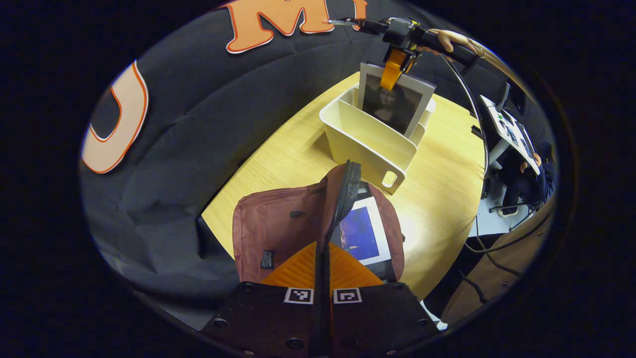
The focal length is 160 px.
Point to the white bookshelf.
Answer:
[367,142]

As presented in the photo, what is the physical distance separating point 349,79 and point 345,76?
0.03 metres

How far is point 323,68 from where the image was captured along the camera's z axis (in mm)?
461

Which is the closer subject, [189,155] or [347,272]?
[347,272]

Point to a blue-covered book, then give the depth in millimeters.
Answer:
(364, 233), 312 millimeters

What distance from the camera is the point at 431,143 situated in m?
0.46

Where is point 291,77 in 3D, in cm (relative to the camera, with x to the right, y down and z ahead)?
(-8.1, -38.3, 40.4)

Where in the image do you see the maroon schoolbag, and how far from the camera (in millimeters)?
(278, 228), 345 millimeters

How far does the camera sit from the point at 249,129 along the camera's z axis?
17.78 inches

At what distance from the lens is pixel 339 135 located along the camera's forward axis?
0.34 meters

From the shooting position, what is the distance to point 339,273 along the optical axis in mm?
92

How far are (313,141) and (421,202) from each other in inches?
16.39

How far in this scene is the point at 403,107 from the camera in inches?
10.76

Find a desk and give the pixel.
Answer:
[516, 134]

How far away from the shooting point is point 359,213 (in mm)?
334

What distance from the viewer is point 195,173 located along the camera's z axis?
0.37 meters

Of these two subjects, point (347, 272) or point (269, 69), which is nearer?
point (347, 272)

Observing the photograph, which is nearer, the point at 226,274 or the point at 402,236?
the point at 402,236

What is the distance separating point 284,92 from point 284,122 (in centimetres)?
16.7

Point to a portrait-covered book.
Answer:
(397,104)

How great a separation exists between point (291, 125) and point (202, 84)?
411 millimetres

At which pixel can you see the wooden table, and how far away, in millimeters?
(447, 163), 407 millimeters

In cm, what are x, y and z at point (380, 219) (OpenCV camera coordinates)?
(13.9, 9.1, 32.2)
